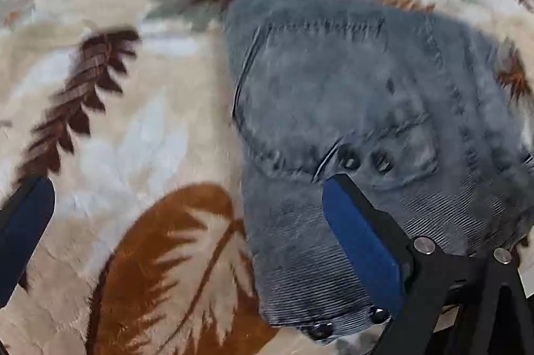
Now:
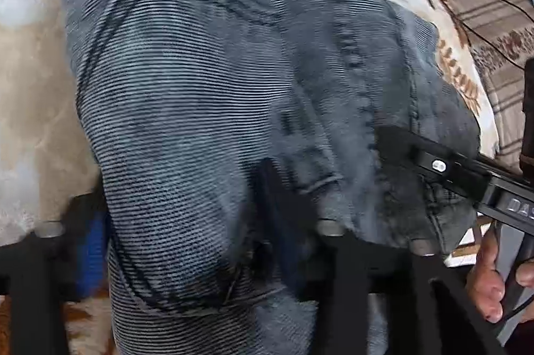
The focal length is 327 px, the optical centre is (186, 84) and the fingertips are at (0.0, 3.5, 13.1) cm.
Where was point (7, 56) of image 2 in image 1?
[171, 73]
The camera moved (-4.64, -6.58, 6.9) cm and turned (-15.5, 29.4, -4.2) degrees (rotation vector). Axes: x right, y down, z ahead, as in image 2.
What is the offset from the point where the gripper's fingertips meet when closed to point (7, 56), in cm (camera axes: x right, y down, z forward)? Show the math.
Same point in image 1: (171, 73)
Lens distortion: large, but it mostly cancels out here
Without the rotation = (171, 73) rotated by (15.5, -29.4, 4.2) degrees = (-21, -40)
Parallax in y = -40 - 56 = -96 px
Pixels from centre = -40 - 84 = -124 px
Depth = (focal length × move down - pixels from centre × move ahead) / parallax = (327 × (-6.58) - (-124) × 6.9) / (-96) = (-2151.66 - (-855.6)) / (-96) = -1296.06 / (-96) = 13.5 cm
Right of the camera ≈ -8.3 cm
Down from the camera ≈ -1.3 cm
From the fingertips = (right, down, depth) - fingertips = (-8.3, -1.3, 13.5) - (0.0, 3.5, 13.1) = (-8.3, -4.8, 0.4) cm
If I closed now, would that point be between the fingertips? no
